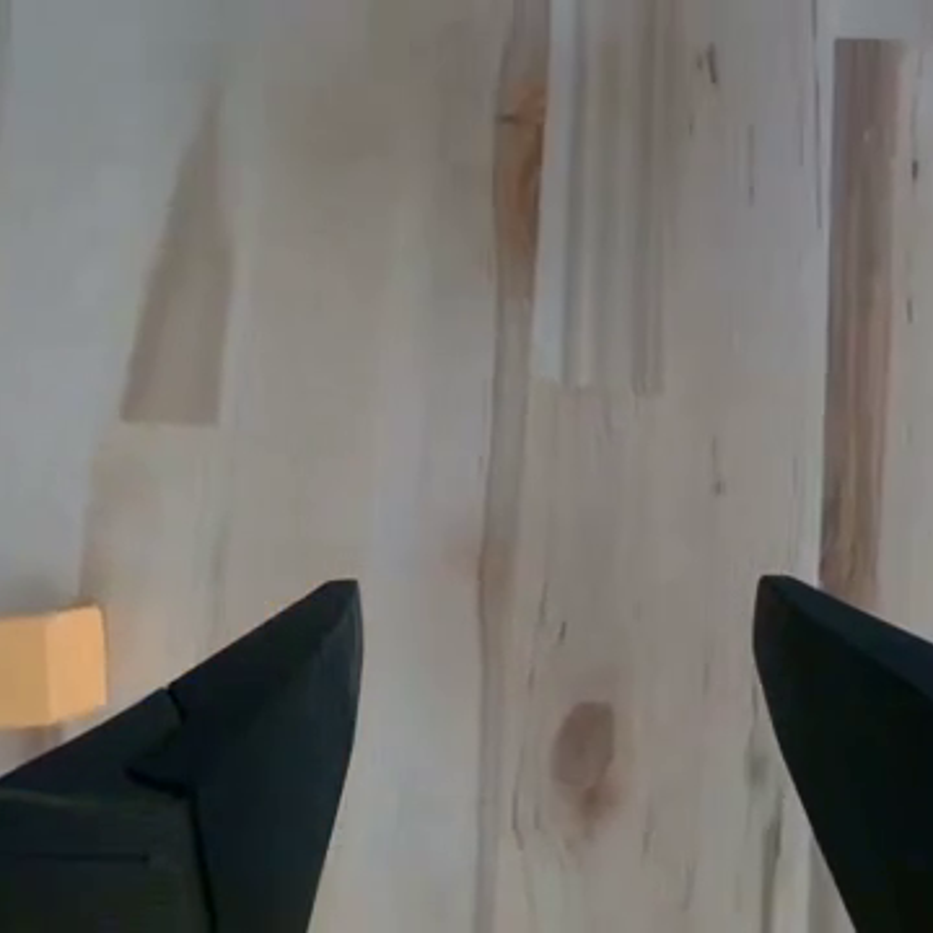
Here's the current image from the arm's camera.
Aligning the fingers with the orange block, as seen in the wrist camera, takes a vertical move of 0.072 m down.
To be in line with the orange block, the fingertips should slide 0.135 m to the left.
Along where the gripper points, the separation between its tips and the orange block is 0.094 m.
